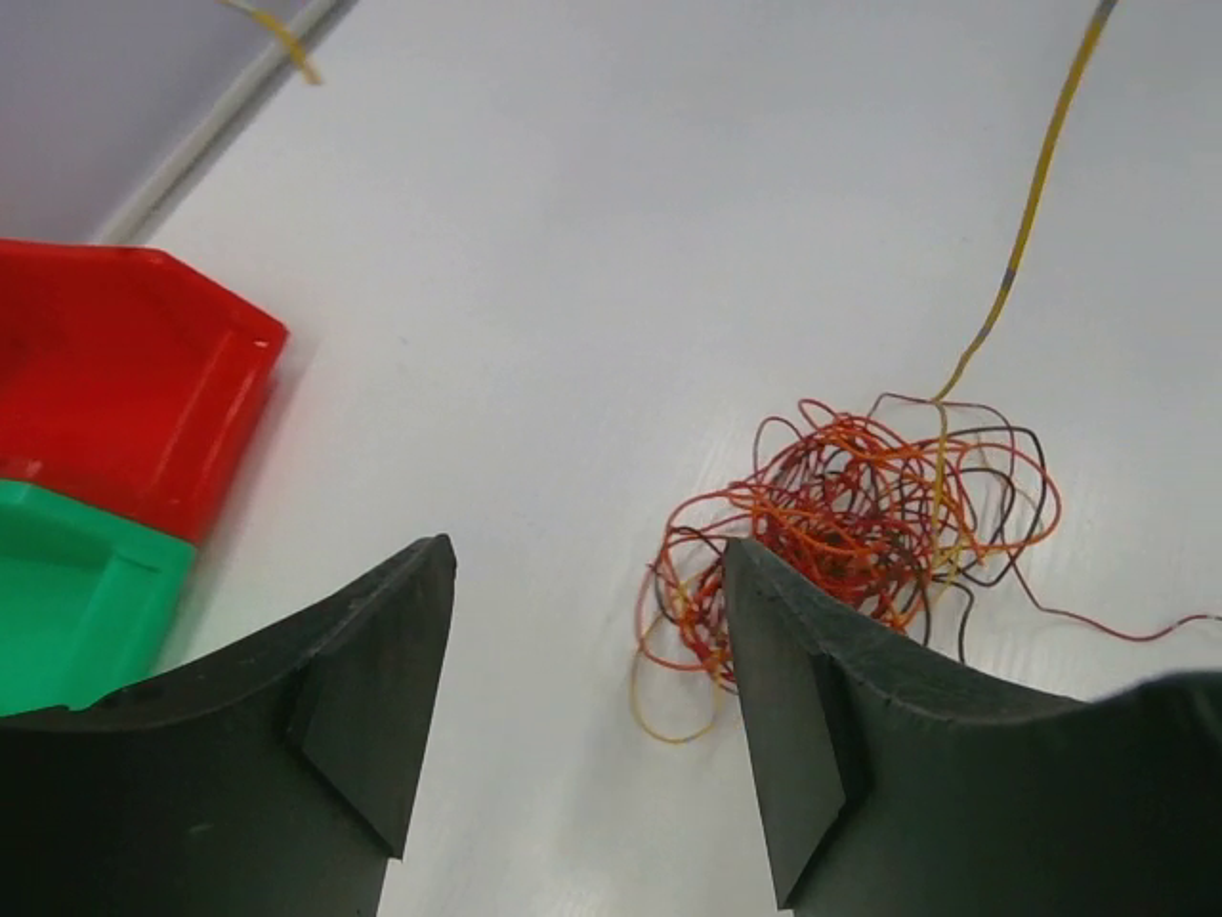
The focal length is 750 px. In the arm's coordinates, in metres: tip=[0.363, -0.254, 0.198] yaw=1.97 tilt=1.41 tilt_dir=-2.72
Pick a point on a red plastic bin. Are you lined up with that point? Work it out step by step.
Red plastic bin: at (138, 363)
Going straight down, the gripper lands at: (650, 724)
Error right in the picture ≈ -0.273 m
Error up in the picture ≈ 0.189 m
Picture right, in the arm's axes = (cos(yaw), sin(yaw)) = (cos(1.97), sin(1.97)) = (-0.389, 0.921)
Picture up, in the arm's axes = (-sin(yaw), cos(yaw)) = (-0.921, -0.389)
Move = error right × picture right + error up × picture up = -0.273 × (-0.389, 0.921) + 0.189 × (-0.921, -0.389) = (-0.068, -0.325) m
New position = tip + move = (0.363, -0.254) + (-0.068, -0.325) = (0.295, -0.579) m
Distance to move = √((-0.068)² + (-0.325)²) = 0.332 m
Lined up (within 0.02 m)? 0.332 ≥ 0.02, so no
